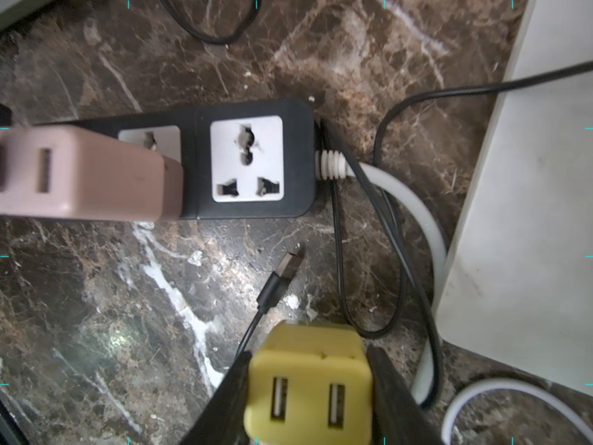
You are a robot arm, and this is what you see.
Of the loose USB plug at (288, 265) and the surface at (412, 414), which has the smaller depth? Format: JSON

{"answer": "surface at (412, 414)"}

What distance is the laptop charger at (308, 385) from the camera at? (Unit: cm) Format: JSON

{"answer_cm": 7.9}

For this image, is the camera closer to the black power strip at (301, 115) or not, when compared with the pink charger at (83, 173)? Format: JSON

{"answer": false}

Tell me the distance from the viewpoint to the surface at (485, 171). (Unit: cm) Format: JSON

{"answer_cm": 10.2}

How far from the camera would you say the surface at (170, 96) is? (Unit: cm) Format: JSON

{"answer_cm": 15.4}

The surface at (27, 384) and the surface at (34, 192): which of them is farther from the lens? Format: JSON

{"answer": "surface at (27, 384)"}

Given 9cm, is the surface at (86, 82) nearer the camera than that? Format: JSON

{"answer": false}

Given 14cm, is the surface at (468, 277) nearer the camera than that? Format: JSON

{"answer": true}

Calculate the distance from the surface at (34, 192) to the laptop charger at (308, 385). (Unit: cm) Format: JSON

{"answer_cm": 9.8}

